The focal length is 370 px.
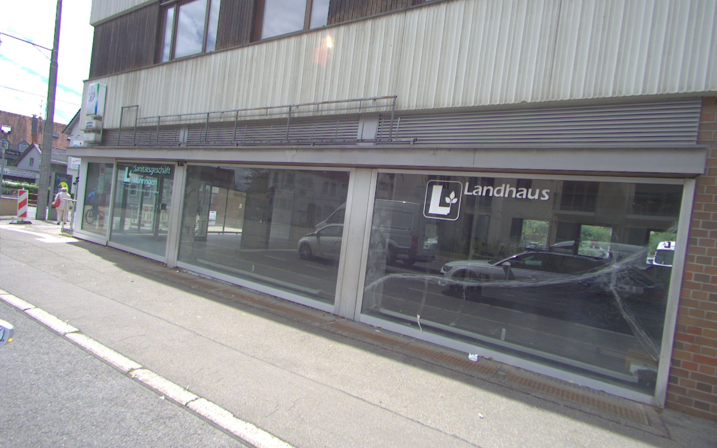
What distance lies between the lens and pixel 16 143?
198 feet

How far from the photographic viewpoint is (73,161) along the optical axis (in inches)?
1651

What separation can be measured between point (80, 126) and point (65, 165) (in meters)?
4.89

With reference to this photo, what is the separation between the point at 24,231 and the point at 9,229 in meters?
1.15

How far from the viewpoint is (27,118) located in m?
64.4

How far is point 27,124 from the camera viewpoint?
209ft

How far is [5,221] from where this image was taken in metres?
16.4

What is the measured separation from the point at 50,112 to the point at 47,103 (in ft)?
1.43

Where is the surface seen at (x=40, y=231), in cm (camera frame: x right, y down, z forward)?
(-1057, -9, 1220)

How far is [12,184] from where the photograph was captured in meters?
33.8

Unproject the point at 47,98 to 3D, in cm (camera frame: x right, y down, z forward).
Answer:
(-1628, -683, 1922)

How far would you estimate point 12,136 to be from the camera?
6064 cm

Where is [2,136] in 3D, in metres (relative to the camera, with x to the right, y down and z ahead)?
(-58.05, -15.30, 59.87)

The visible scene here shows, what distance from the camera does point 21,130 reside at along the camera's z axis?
6246 cm

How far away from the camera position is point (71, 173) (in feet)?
138
